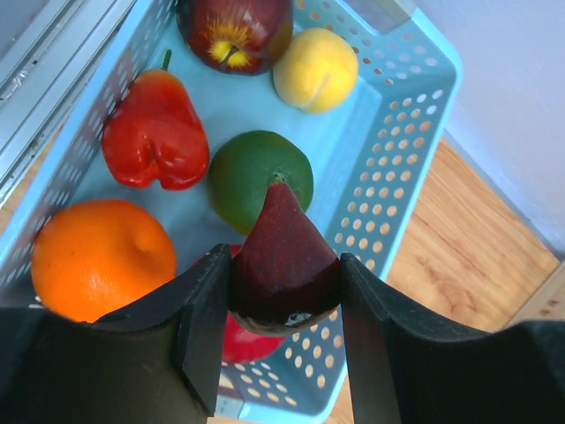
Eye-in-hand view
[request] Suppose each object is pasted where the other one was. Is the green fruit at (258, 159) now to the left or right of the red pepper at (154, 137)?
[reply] left
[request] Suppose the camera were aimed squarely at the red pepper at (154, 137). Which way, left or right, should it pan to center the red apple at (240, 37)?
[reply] right
